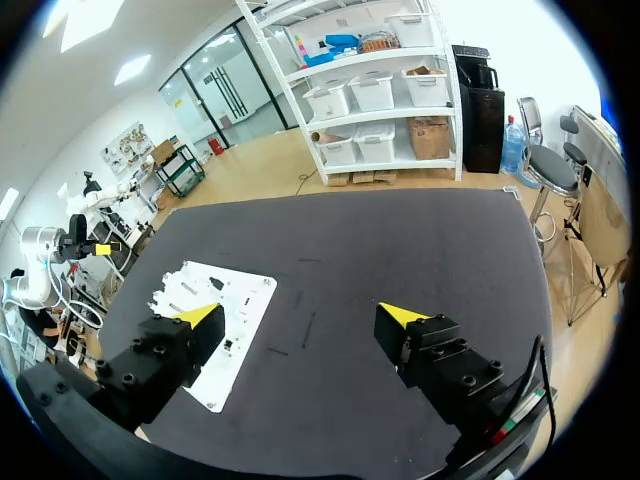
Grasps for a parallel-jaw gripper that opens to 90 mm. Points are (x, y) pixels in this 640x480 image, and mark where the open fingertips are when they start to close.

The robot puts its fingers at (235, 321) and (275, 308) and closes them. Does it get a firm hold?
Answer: Yes

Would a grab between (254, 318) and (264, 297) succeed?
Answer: No

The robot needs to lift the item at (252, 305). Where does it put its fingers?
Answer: [[250, 329], [266, 285]]

